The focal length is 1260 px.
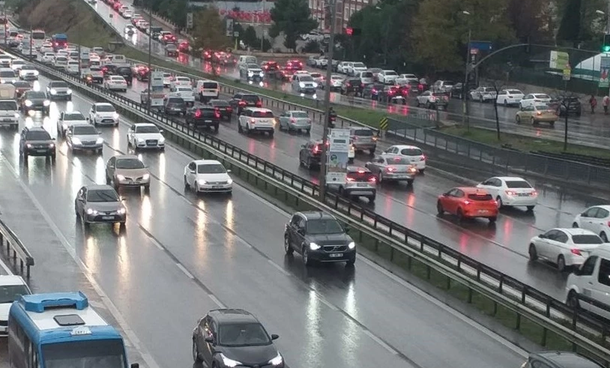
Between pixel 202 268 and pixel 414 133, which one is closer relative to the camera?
pixel 202 268

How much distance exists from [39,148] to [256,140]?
14697 mm

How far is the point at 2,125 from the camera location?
70.4 meters

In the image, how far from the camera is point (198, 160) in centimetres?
5239

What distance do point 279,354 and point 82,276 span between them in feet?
37.3

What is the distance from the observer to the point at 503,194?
155 ft

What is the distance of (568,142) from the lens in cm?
6614

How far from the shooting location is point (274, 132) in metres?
73.8

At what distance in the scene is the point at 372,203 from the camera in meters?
48.4

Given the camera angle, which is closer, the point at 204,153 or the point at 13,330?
the point at 13,330

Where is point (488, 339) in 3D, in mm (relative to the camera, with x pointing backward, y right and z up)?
(-28360, 4128, -3496)

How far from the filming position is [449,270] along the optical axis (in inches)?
1314

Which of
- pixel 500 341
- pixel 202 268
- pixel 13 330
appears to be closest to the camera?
pixel 13 330

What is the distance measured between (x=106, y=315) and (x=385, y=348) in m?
6.74

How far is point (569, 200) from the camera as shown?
2006 inches

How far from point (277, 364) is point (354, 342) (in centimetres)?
439

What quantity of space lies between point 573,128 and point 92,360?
60415 millimetres

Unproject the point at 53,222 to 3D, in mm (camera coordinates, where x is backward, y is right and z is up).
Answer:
(-42276, -8497, -1315)

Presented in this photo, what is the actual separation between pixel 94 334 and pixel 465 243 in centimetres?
2195

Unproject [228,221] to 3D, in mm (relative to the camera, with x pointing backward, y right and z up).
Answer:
(-43272, -2622, -1291)

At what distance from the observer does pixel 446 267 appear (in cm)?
3381

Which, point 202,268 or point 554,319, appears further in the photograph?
point 202,268

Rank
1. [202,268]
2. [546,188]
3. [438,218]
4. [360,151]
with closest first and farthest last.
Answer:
[202,268] < [438,218] < [546,188] < [360,151]
